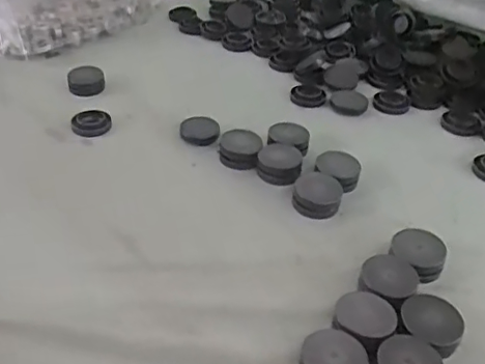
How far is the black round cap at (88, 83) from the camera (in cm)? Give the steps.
Edge pixels: (67, 81), (105, 81)
True size ~ 3.4 cm
Size in pixels = 105 - 67 = 38 px
Focal length ~ 580 px
Distance = focal length * true size / size in pixels = 580 * 3.4 / 38 = 51.9 cm
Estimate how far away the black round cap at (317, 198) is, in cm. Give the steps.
Edge pixels: (292, 193), (343, 193)
True size ~ 3.6 cm
Size in pixels = 343 - 292 = 51 px
Distance = focal length * true size / size in pixels = 580 * 3.6 / 51 = 40.9 cm
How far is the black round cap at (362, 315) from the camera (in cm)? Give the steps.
Edge pixels: (333, 316), (397, 316)
True size ~ 3.5 cm
Size in pixels = 397 - 333 = 64 px
Distance = focal length * true size / size in pixels = 580 * 3.5 / 64 = 31.7 cm
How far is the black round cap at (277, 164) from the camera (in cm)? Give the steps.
Edge pixels: (256, 164), (302, 164)
True size ~ 3.5 cm
Size in pixels = 302 - 256 = 46 px
Distance = focal length * true size / size in pixels = 580 * 3.5 / 46 = 44.1 cm
